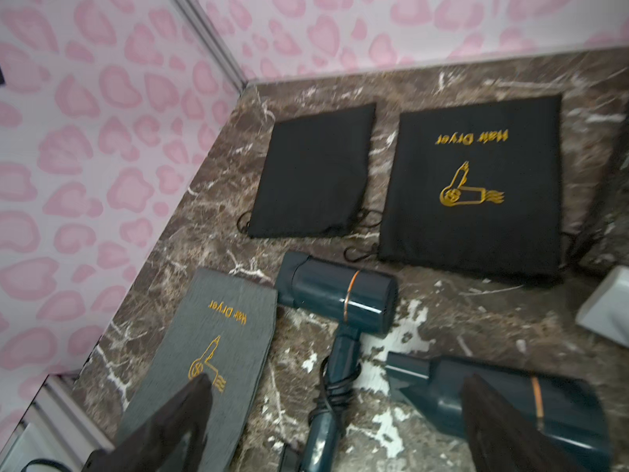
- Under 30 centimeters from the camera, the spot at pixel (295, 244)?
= No.
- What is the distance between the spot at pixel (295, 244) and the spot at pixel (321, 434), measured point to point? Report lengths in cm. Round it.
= 24
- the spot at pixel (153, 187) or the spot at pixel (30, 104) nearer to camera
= spot at pixel (30, 104)
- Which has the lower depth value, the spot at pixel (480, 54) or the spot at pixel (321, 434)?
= spot at pixel (321, 434)
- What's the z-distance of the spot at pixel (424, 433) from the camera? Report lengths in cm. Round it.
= 26
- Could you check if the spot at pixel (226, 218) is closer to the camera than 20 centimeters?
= No.
